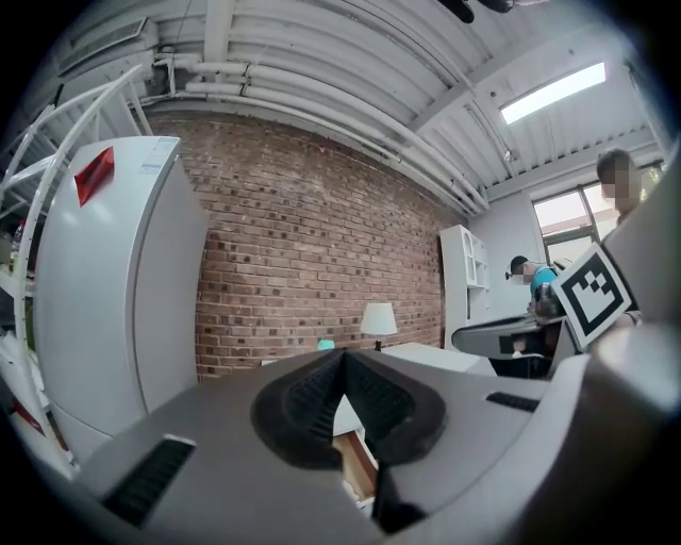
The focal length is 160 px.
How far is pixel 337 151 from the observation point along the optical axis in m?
1.219

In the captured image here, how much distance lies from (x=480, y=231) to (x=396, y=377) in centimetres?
329.3

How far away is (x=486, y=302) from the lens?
170.6 centimetres

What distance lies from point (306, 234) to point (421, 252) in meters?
1.185

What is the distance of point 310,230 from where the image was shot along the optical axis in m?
1.014

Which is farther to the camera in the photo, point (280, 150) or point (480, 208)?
point (480, 208)

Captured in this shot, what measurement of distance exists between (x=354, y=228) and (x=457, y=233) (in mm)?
1197

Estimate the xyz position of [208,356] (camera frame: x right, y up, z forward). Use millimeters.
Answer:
(-702, -445, 646)

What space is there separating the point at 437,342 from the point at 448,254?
96.6cm

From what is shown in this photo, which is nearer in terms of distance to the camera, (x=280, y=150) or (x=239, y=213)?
(x=239, y=213)

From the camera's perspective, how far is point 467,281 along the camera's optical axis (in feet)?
4.538

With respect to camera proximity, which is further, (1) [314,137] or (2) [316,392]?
(1) [314,137]

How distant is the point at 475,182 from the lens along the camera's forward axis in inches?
79.68

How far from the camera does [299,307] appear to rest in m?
0.923

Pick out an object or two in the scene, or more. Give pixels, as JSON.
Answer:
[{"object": "wooden drawer", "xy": [356, 472]}]

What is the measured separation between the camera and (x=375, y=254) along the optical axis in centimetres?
124.1

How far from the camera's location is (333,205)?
112.1 centimetres

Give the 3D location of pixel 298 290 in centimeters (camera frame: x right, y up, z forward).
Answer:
(-25.3, -10.8, 93.4)
